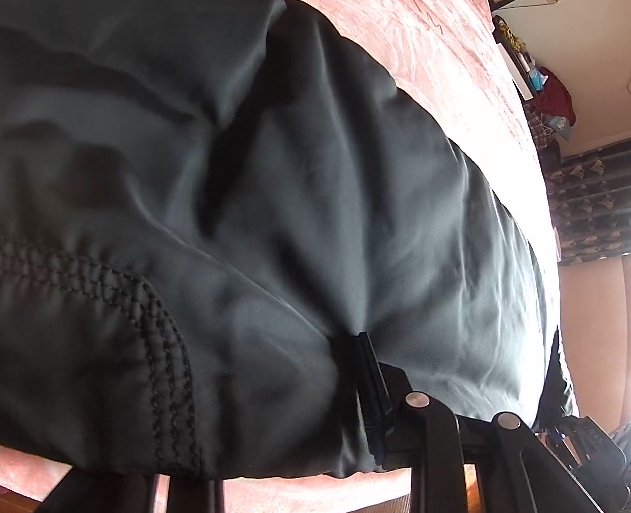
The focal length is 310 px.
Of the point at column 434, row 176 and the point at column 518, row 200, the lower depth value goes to the point at column 434, row 176.
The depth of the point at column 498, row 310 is 19.3 centimetres.
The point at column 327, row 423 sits 9.7 centimetres from the camera.
